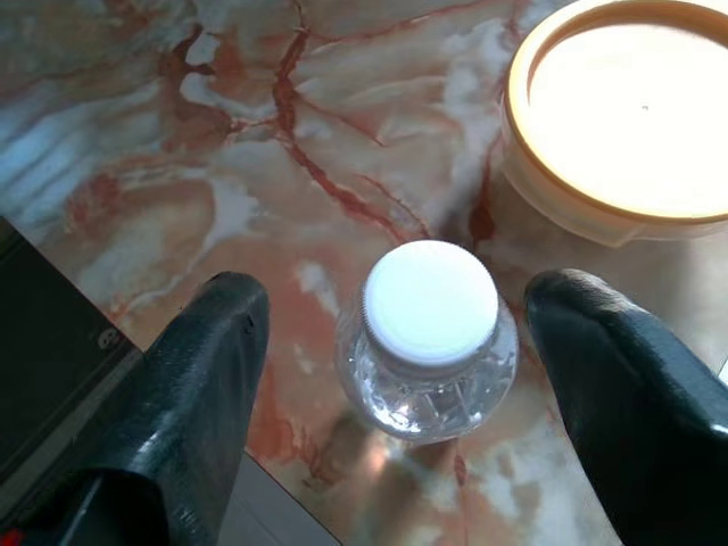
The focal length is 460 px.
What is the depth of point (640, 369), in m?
0.064
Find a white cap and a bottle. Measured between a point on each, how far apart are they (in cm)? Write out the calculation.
White cap: pixel (430, 296), depth ~ 9.5 cm
Bottle: pixel (425, 357), depth ~ 9.1 cm
Gap across the image ~ 1.2 cm
Depth gap = 9.5 - 9.1 = 0.4 cm
Total distance = sqrt(gap across the image**2 + depth gap**2) = sqrt(1.2**2 + 0.4**2) = 1.3 cm
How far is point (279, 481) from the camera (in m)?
0.214
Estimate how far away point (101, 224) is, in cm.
27.6
